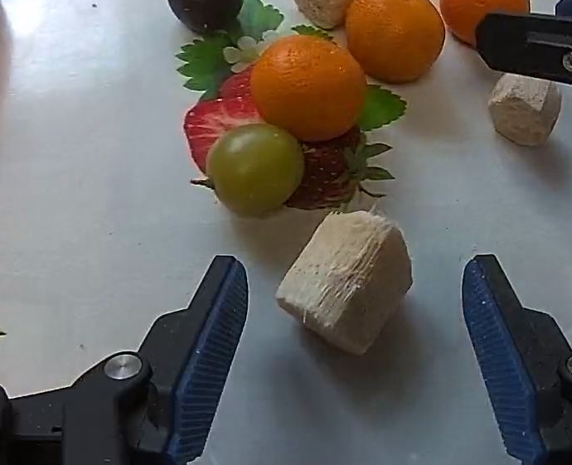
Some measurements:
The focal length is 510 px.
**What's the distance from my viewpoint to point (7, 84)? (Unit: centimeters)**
16.8 centimeters

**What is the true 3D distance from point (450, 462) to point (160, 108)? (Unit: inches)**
5.7 inches

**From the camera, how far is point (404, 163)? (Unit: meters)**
0.164 meters

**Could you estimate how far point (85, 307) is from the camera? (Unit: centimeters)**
14.3 centimeters

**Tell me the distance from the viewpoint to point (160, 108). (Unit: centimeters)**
16.7 centimeters

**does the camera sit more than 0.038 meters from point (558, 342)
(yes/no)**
Yes

